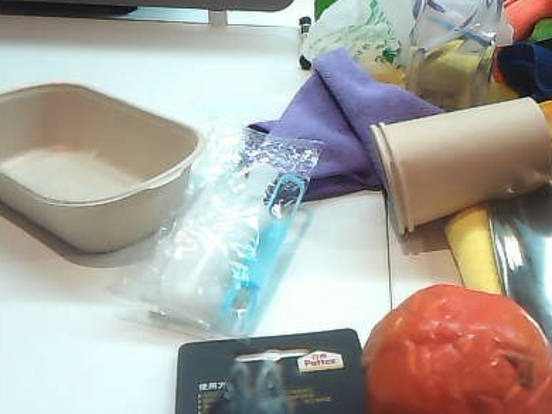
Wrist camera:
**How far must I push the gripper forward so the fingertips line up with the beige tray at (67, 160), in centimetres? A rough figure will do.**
Estimated 33 cm.

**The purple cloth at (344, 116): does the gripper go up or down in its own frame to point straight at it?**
Move down.

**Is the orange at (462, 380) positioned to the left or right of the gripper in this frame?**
Hmm, right.

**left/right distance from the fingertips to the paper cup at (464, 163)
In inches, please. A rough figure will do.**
My estimate is 3 in right.

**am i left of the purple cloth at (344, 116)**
yes

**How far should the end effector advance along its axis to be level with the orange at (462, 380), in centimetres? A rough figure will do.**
8 cm from the fingertips.

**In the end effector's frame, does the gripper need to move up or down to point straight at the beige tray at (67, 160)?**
Shift down.

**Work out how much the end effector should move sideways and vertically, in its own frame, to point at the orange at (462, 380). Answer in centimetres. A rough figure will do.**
It's 6 cm right and 9 cm down.

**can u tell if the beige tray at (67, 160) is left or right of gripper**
Left, as far as I can tell.

